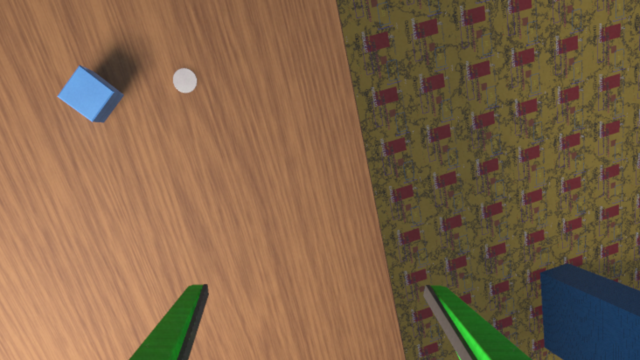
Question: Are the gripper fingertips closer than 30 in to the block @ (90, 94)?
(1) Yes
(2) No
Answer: 1

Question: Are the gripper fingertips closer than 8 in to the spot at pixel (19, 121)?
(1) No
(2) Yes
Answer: 1

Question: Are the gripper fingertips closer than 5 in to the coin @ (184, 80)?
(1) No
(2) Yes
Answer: 1

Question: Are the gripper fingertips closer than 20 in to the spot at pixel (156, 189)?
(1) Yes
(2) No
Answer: 1

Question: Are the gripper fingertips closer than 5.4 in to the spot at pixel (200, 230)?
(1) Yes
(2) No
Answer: 2

